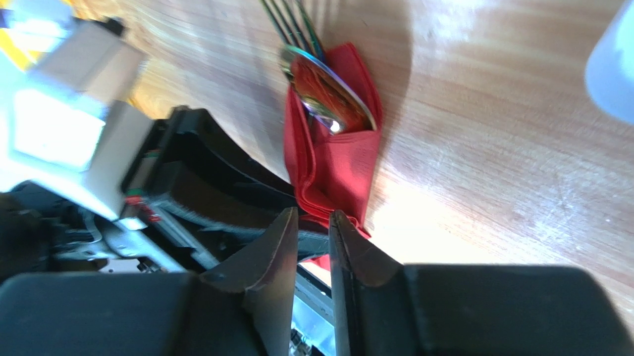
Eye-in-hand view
<question>The napkin at pixel (331, 161) within 7 cm of the fingers' ends? Reply YES or NO.</question>
<answer>YES.</answer>
